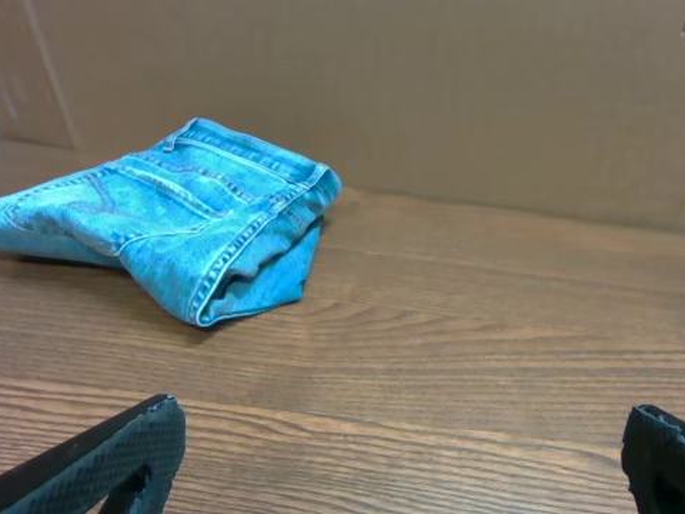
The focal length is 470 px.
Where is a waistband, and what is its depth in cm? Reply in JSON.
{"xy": [293, 166], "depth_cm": 47.5}
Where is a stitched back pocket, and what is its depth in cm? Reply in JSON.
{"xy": [109, 206], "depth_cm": 36.5}
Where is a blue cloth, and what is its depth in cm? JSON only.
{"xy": [194, 213], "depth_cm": 39.8}
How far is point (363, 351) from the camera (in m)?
0.352
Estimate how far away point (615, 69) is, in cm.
52.7
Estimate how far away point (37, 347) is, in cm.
31.1
